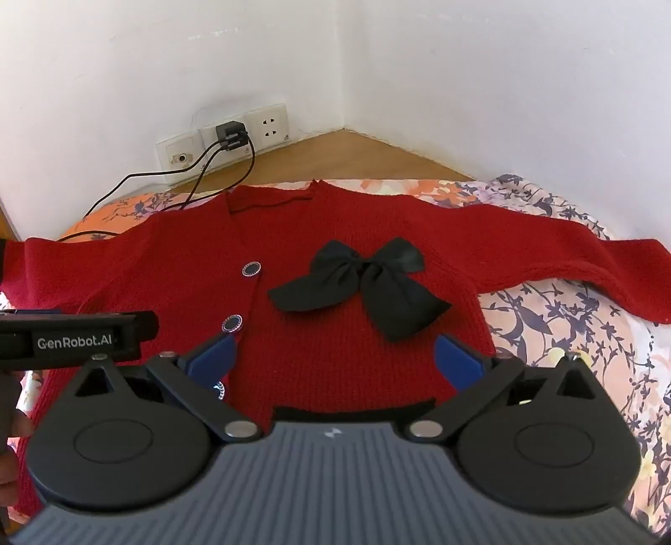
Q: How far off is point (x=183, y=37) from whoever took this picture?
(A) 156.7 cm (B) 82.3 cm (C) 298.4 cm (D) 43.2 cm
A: D
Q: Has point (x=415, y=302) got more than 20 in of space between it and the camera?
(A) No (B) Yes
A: A
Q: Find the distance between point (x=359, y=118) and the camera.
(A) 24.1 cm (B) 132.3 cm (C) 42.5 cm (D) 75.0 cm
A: D
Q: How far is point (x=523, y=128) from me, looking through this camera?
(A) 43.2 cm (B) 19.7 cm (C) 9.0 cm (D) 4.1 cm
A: A
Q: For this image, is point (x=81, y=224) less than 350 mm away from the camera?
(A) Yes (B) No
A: B
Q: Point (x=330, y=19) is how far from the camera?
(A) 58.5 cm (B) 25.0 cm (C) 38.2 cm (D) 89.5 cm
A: A
